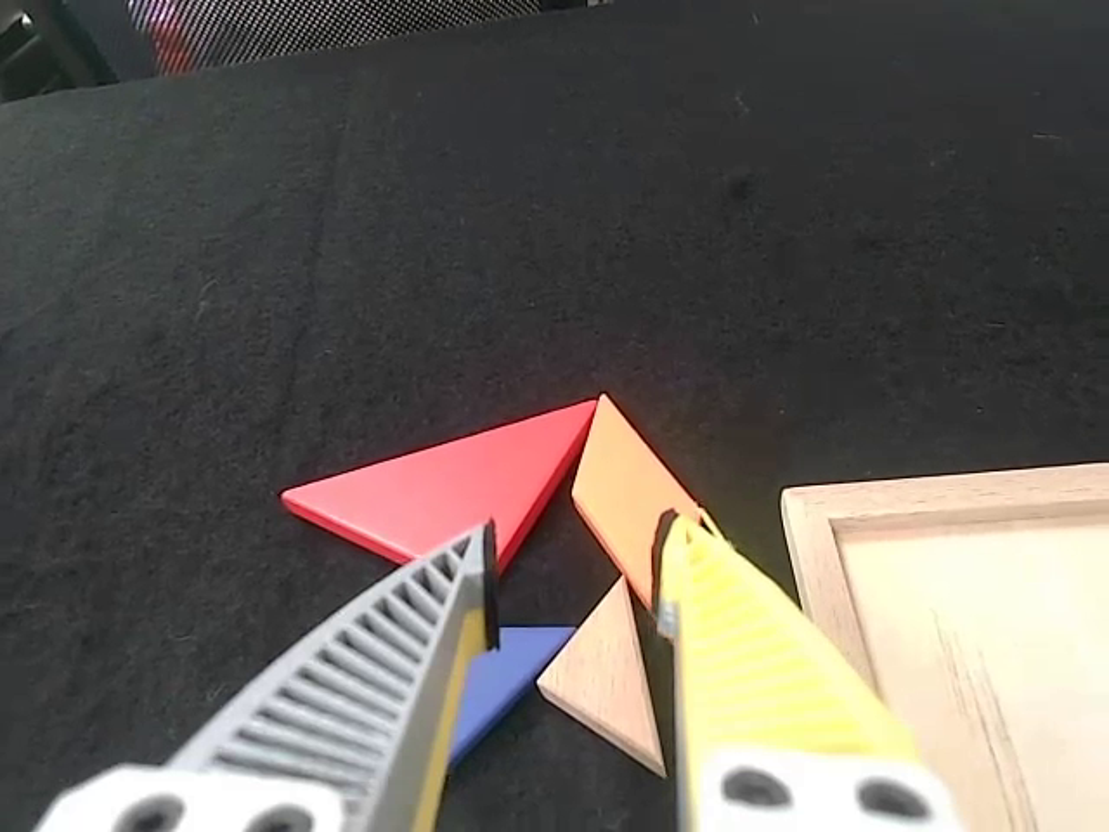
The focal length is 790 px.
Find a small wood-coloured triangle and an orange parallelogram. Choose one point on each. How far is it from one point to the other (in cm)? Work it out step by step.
Small wood-coloured triangle: pixel (607, 682), depth ≈ 17.8 cm
Orange parallelogram: pixel (628, 494), depth ≈ 20.5 cm
Difference across the image ≈ 4.0 cm
Depth difference = 20.5 - 17.8 = 2.7 cm
Distance = √(difference across the image² + depth difference²) = √(4.0² + 2.7²) = 4.8 cm
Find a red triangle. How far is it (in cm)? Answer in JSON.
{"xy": [442, 494], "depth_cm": 21.0}
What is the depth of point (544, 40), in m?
0.379
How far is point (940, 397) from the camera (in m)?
0.220
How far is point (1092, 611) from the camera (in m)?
0.178
